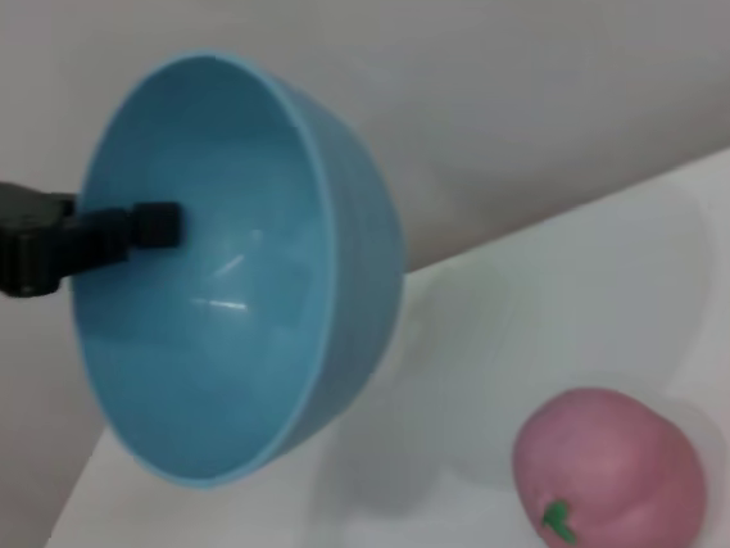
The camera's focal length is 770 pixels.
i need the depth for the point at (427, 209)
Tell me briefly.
Roughly 47.4 centimetres from the viewpoint.
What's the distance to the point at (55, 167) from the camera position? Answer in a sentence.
I'd estimate 54.0 centimetres.
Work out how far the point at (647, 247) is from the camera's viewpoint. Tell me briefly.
34.4 centimetres from the camera.
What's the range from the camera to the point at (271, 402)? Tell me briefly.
Around 31.4 centimetres.
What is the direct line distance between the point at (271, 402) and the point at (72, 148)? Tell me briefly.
28.8 centimetres
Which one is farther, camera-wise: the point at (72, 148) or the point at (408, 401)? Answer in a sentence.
The point at (72, 148) is farther.
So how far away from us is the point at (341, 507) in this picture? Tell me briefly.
40.9 centimetres or so.
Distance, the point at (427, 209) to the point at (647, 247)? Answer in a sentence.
They're about 15.8 centimetres apart.
